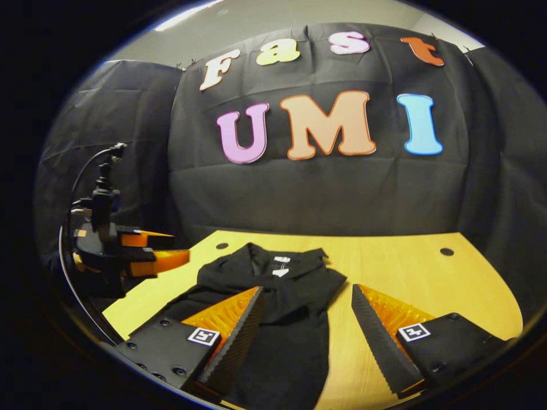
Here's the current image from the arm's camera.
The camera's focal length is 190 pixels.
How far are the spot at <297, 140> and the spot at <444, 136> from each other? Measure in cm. 61.4
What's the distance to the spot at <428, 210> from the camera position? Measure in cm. 56.0
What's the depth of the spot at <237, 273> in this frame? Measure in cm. 47.4
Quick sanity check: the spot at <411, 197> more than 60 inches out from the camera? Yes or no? no
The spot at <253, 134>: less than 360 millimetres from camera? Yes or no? no
